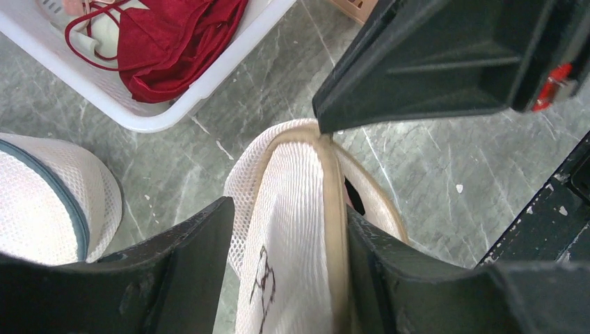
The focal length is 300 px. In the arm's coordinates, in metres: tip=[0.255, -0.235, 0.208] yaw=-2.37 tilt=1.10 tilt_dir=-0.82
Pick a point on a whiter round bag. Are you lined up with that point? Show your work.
Whiter round bag: pixel (60, 193)
Where the gripper would land, going straight down: (281, 204)
Offset right in the image ≈ -0.171 m
Offset up in the image ≈ 0.014 m
Image right, in the arm's axes = (cos(yaw), sin(yaw)) = (cos(-2.37), sin(-2.37)) = (-0.717, -0.697)
Image up, in the arm's axes = (-sin(yaw), cos(yaw)) = (0.697, -0.717)
Move = offset right × image right + offset up × image up = -0.171 × (-0.717, -0.697) + 0.014 × (0.697, -0.717) = (0.132, 0.109) m
New position = tip + move = (0.255, -0.235) + (0.132, 0.109) = (0.387, -0.126) m
Distance to move = √(0.132² + 0.109²) = 0.171 m
Lined up (within 0.02 m)? 0.171 ≥ 0.02, so no
